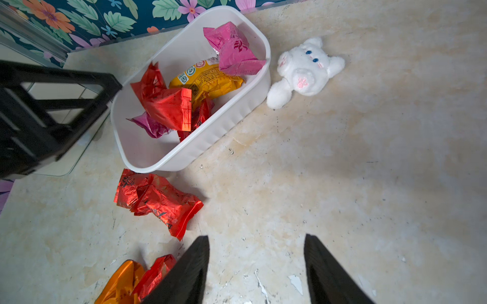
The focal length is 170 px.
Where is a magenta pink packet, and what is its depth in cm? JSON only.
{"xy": [239, 61], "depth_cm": 20.5}
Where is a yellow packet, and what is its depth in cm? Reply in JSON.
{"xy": [203, 78], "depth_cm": 24.2}
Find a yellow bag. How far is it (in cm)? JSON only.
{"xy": [125, 278], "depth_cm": 23.0}
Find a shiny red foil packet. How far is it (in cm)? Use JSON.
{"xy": [146, 193], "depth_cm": 23.5}
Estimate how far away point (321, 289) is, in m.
0.07
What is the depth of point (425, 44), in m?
0.23
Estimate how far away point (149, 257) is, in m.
0.26
